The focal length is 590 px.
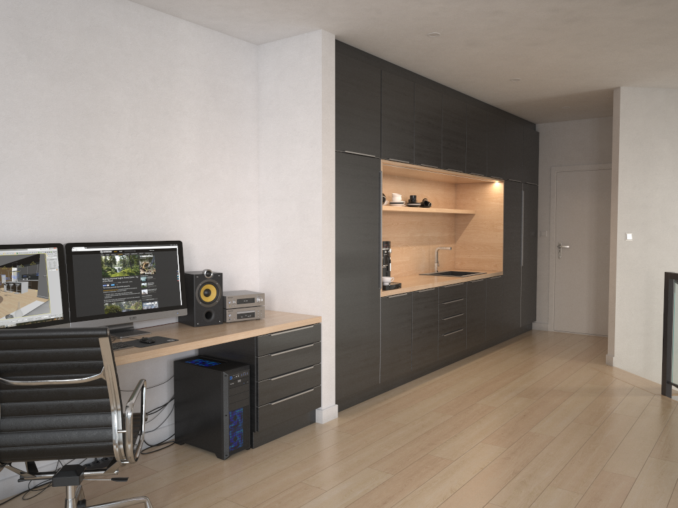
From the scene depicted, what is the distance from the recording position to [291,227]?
4.19m

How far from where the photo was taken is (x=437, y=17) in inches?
147

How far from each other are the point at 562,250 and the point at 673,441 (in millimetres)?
4047

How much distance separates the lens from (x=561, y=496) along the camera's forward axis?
2982 mm

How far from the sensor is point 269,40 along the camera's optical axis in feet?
13.8

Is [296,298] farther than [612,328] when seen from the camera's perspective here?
No

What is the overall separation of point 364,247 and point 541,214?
4.07m

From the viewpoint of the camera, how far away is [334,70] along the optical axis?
13.4 ft

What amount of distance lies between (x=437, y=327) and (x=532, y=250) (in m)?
2.72

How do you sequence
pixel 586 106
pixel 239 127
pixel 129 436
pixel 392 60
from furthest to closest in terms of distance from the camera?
pixel 586 106, pixel 392 60, pixel 239 127, pixel 129 436

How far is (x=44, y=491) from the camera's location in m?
3.03

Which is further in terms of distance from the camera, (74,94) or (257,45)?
(257,45)

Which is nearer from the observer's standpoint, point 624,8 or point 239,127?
point 624,8

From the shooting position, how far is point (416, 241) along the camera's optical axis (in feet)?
20.7

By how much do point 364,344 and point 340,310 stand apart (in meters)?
0.43

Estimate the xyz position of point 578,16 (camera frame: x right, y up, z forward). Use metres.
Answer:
(1.52, 1.51, 3.72)

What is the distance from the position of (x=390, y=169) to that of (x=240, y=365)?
8.05 ft

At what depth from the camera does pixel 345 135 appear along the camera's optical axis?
4212 millimetres

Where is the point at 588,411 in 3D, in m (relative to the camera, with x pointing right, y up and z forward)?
(1.84, -1.17, 4.34)

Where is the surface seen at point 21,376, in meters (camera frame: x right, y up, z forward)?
(-1.22, -0.47, 2.26)

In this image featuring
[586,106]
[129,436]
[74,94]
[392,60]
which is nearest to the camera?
[129,436]

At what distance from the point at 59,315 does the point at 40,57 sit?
1347 mm

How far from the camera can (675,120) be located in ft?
18.7
